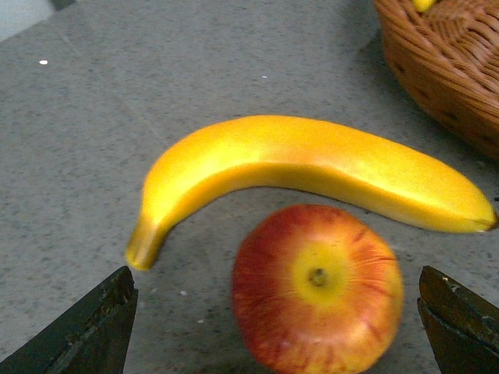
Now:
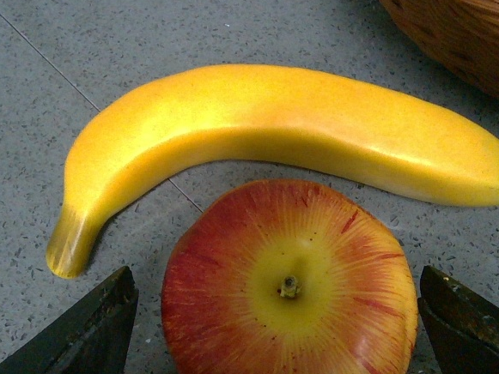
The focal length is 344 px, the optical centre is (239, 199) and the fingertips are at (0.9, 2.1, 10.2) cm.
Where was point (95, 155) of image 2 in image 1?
[170, 177]
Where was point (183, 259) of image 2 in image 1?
[249, 254]
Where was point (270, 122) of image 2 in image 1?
[302, 160]
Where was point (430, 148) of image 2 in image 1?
[420, 187]
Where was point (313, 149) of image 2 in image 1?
[333, 182]
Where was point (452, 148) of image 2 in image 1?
[437, 188]
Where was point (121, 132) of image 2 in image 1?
[190, 161]
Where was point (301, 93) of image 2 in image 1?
[325, 140]
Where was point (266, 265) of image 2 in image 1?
[305, 260]
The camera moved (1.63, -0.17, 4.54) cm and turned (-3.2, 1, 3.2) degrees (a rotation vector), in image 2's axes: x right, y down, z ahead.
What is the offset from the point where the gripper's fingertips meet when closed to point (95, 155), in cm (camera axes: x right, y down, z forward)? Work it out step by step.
Same point in image 1: (170, 177)
Lens distortion: small
With the camera's turn undone = (170, 177) rotated by (3.2, -1, -3.2) degrees = (162, 162)
Shift in x = 162 - 95 = 67 px
Pixels from centre = 162 - 239 = -77 px
Depth = (focal length * move right - pixels from centre * move ahead) / shift = (344 * 1.63 - (-77) * 4.54) / 67 = (560.72 - (-349.58)) / 67 = 910.3 / 67 = 13.6 cm
Right of the camera = (x - centre x) * depth / focal length = (95 - 239) * 13.6 / 344 = -5.7 cm
Down from the camera = (y - centre y) * depth / focal length = (155 - 199) * 13.6 / 344 = -1.7 cm
Offset = (right, down, depth) - fingertips = (-5.7, -1.7, 13.6) - (0.9, 2.1, 10.2) = (-6.6, -3.8, 3.4) cm
Between the fingers? no
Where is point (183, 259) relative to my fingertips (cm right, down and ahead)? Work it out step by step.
Same point in image 1: (249, 254)
Lens distortion: small
With the camera's turn undone = (249, 254) rotated by (3.2, -1, -3.2) degrees = (245, 234)
Shift in x = 245 - 183 = 62 px
Pixels from centre = 245 - 239 = 6 px
Depth = (focal length * move right - pixels from centre * move ahead) / shift = (344 * 1.63 - 6 * 4.54) / 62 = (560.72 - 27.24) / 62 = 533.48 / 62 = 8.6 cm
Right of the camera = (x - centre x) * depth / focal length = (183 - 239) * 8.6 / 344 = -1.4 cm
Down from the camera = (y - centre y) * depth / focal length = (259 - 199) * 8.6 / 344 = 1.5 cm
Offset = (right, down, depth) - fingertips = (-1.4, 1.5, 8.6) - (0.9, 2.1, 10.2) = (-2.3, -0.6, -1.6) cm
Between the fingers? maybe
